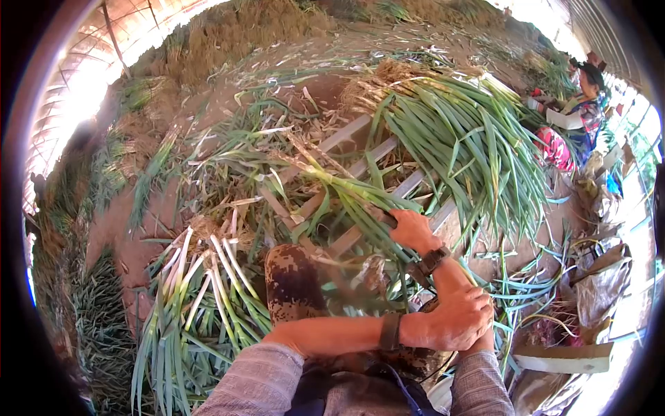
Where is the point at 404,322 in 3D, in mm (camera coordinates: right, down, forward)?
(87, 169, 283)

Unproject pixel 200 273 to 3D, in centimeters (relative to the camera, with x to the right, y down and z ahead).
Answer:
(-61.3, 25.6, 70.6)

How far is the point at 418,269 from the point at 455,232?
69.5 cm

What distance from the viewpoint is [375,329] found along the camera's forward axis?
0.273 m

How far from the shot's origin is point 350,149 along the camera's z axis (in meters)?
1.203

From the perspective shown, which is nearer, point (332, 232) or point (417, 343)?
point (417, 343)

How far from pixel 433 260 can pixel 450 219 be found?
2.366 feet

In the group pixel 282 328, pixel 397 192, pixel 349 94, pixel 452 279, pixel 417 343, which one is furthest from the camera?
pixel 349 94

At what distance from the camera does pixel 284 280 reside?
0.438 m

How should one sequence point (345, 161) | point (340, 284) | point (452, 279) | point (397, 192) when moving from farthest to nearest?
point (345, 161), point (397, 192), point (340, 284), point (452, 279)

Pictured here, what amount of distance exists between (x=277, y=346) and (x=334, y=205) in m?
0.741

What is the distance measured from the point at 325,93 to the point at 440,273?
1506 mm

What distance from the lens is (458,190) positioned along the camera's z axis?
2.222 ft

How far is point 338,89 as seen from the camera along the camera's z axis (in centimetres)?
145.7

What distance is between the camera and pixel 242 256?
3.069ft

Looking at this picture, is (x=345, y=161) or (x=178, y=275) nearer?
(x=178, y=275)

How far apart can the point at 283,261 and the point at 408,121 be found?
0.676 metres

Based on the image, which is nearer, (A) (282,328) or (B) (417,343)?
(B) (417,343)

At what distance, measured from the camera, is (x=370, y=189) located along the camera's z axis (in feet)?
2.172

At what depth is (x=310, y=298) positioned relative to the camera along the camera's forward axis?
0.484 metres

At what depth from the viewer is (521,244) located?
0.876 metres

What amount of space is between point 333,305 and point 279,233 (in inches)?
16.44

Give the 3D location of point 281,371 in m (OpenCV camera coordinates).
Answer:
(-0.085, 0.208, 0.210)
